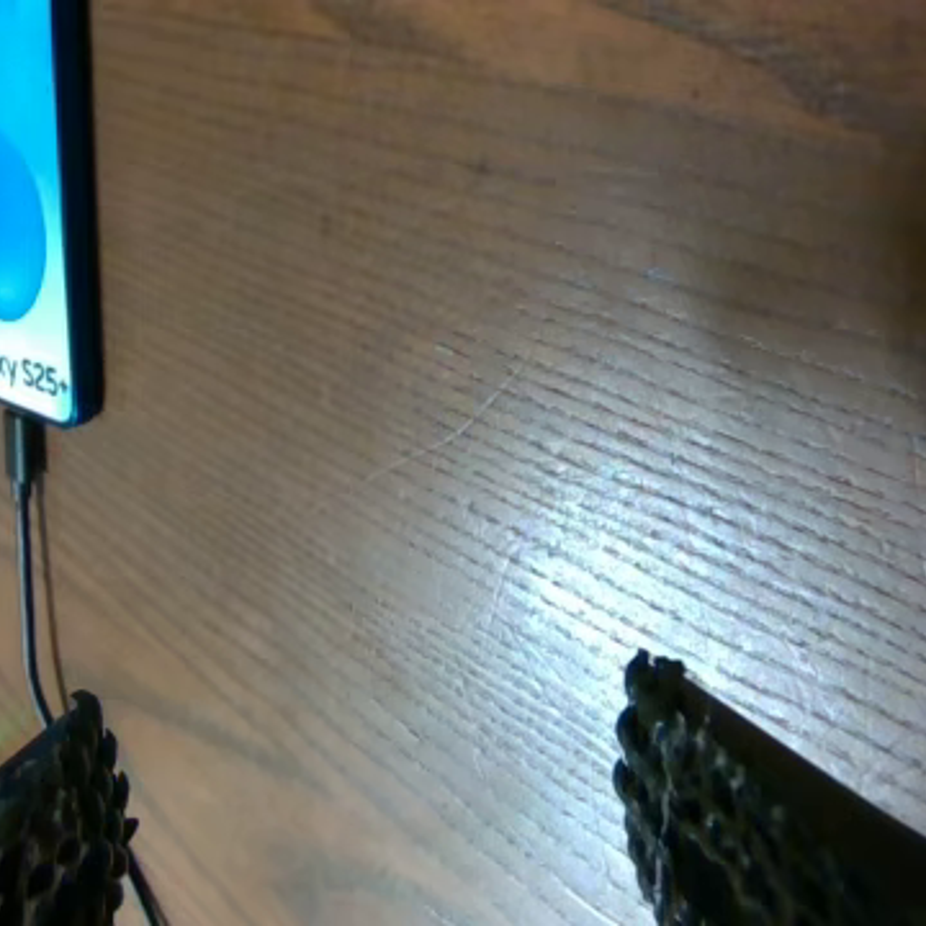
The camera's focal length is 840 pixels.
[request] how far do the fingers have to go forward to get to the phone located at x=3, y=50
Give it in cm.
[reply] 17.1 centimeters ahead.
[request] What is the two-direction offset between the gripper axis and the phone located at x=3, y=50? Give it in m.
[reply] It's 0.090 meters left and 0.079 meters up in the gripper's frame.
